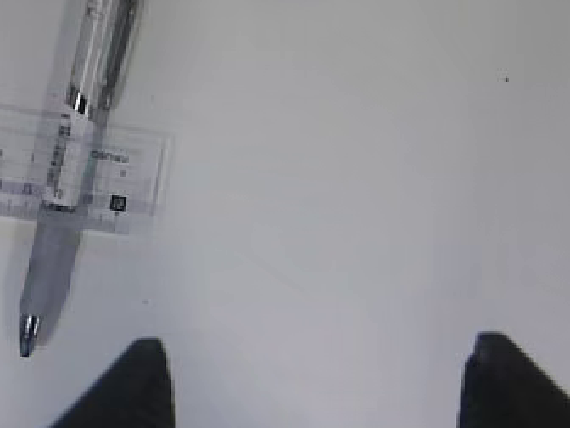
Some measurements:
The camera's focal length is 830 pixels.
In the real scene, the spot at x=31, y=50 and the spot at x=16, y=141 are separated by 3.2 centimetres, point to point.
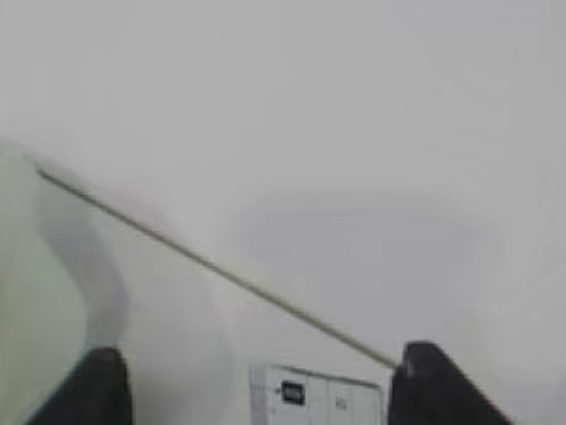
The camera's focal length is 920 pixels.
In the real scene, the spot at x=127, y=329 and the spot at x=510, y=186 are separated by 16.6 centimetres, point to point.
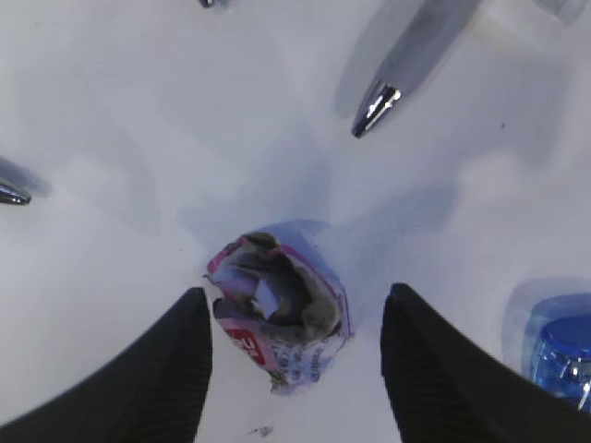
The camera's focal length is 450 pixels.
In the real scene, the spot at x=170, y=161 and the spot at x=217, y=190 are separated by 1.6 centimetres, point to point.
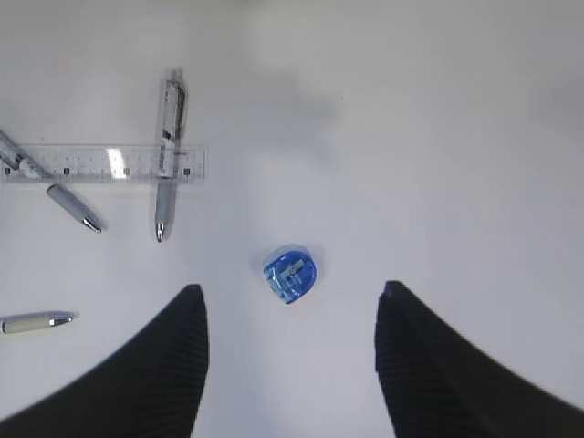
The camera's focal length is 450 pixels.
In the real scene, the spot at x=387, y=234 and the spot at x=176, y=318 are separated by 30.1 centimetres, point to point.
